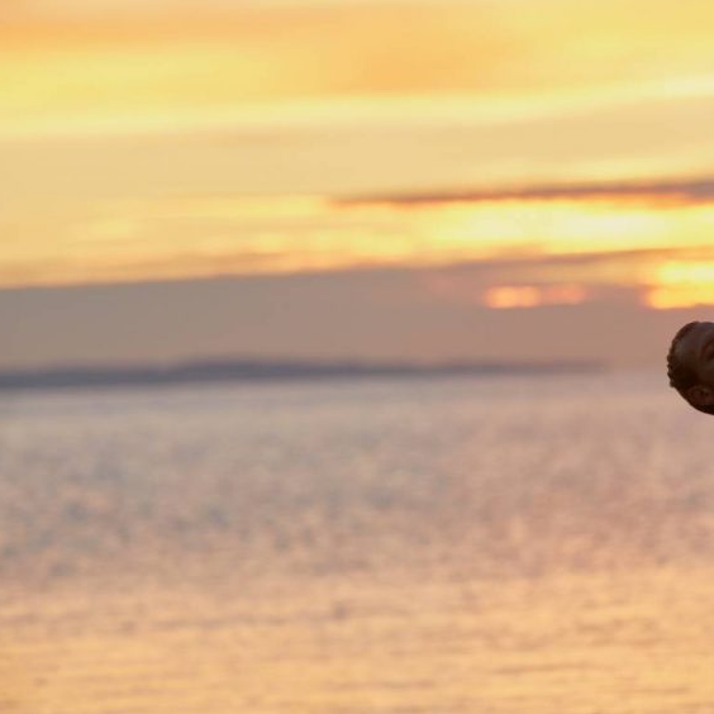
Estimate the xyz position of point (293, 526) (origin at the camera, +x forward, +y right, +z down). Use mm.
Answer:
(75764, -1258, 3326)

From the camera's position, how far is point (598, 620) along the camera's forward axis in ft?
127

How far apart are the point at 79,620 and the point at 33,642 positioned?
387 centimetres

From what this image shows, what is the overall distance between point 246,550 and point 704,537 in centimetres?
765

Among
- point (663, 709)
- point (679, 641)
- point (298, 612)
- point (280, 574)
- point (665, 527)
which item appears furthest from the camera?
point (665, 527)

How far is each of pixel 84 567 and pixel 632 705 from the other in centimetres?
3161

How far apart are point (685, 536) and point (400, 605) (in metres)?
19.1

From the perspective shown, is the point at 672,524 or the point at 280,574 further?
the point at 672,524

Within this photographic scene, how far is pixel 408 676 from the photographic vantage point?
32.9 metres

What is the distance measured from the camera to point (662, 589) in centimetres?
4434

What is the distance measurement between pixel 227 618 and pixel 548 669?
10.9 meters

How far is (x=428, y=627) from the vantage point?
39.5m

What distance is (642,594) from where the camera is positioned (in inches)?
1710

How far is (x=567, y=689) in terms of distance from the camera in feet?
97.0

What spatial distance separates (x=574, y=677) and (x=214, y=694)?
115 inches

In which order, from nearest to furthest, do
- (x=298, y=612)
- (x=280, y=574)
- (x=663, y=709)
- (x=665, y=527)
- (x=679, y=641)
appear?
(x=663, y=709), (x=679, y=641), (x=298, y=612), (x=280, y=574), (x=665, y=527)

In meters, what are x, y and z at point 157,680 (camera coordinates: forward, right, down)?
(32.50, -1.68, 2.73)

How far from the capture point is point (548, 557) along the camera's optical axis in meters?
56.6

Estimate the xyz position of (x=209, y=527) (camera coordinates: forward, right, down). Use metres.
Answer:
(78.33, -3.00, 3.46)

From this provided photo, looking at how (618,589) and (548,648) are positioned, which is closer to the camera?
(548,648)

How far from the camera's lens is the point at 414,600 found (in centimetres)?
4513

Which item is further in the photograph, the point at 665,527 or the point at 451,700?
the point at 665,527

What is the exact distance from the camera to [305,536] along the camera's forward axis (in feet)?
228
